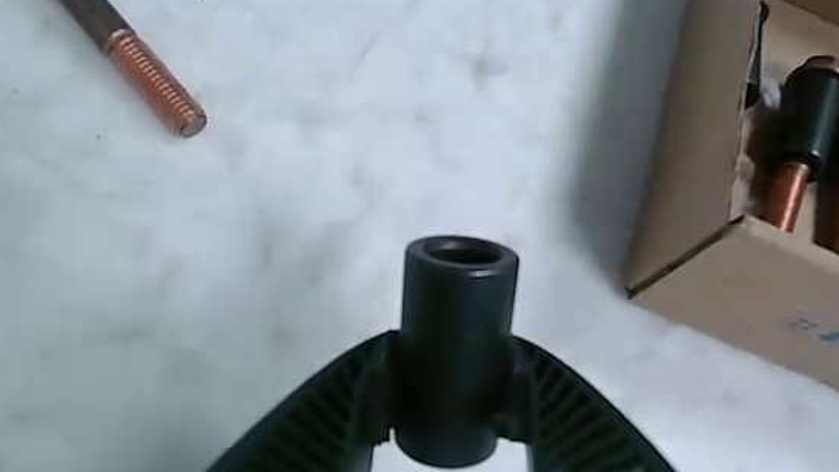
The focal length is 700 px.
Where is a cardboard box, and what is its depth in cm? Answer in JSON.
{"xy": [686, 137], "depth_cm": 19.5}
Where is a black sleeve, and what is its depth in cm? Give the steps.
Position in the image: (458, 311)
Endpoints: (442, 466), (464, 236)
Span in the image = sqrt((464 - 442)^2 + (466 - 236)^2) = 231 px
Actual span: about 4.1 cm
Depth = focal length * actual span / span in the image = 700 * 4.1 / 231 = 12.4 cm
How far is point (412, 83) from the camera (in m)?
0.207
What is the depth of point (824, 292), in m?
0.160
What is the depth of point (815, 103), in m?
0.218
